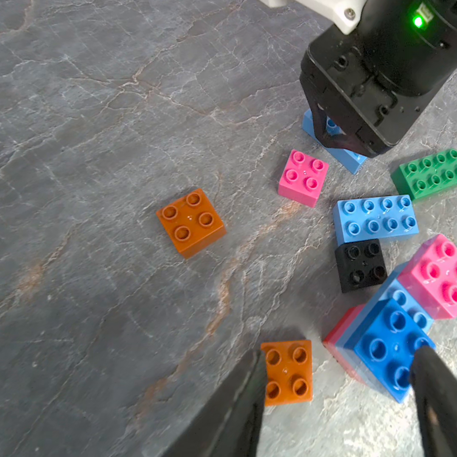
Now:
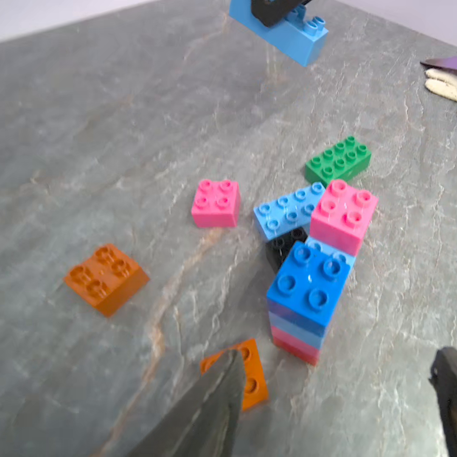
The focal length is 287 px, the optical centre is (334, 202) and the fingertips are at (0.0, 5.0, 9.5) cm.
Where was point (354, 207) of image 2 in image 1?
[456, 279]
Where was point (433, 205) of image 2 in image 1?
out of view
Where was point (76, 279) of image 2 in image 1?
[166, 215]
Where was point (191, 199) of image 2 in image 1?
[279, 163]
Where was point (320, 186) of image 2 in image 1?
[408, 200]
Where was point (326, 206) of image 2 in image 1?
[429, 267]
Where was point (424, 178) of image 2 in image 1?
out of view
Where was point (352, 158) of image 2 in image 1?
[448, 179]
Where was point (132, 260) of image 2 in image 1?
[216, 211]
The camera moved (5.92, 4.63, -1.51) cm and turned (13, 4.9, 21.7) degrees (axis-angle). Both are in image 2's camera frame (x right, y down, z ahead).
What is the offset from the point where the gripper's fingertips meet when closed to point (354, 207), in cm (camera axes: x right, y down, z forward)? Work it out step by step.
Match in image 1: (456, 279)
Lens distortion: small
With the camera's turn undone = (456, 279) rotated by (-13, -4.9, -21.7) degrees = (468, 299)
Parallax in x = 468 − 354 = 114 px
Pixels from centre = 468 − 334 = 134 px
Depth = (focal length × move right − pixels from centre × move ahead) / parallax = (287 × 5.92 − 134 × (-1.51)) / 114 = (1699.04 − (-202.34)) / 114 = 1901.38 / 114 = 16.7 cm
Right of the camera = (x − centre x) × depth / focal length = (354 − 334) × 16.7 / 287 = 1.2 cm
Down from the camera = (y − centre y) × depth / focal length = (207 − 202) × 16.7 / 287 = 0.3 cm
From the fingertips = (right, down, depth) − fingertips = (1.2, 0.3, 16.7) − (0.0, 5.0, 9.5) = (1.2, -4.7, 7.2) cm
If I closed now, would that point be between the fingertips? no
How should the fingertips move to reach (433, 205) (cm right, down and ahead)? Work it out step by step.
Match in image 1: out of view, so can't triangulate
Depth by eye ≈ 28.5 cm
Right of the camera = (x − centre x) × depth / focal length = (433 − 334) × 28.5 / 287 = 9.8 cm
Down from the camera = (y − centre y) × depth / focal length = (205 − 202) × 28.5 / 287 = 0.3 cm
From the fingertips = (right, down, depth) − fingertips = (9.8, 0.3, 28.5) − (0.0, 5.0, 9.5) = (9.8, -4.7, 19.0) cm
If I closed now, would that point be between the fingertips? no
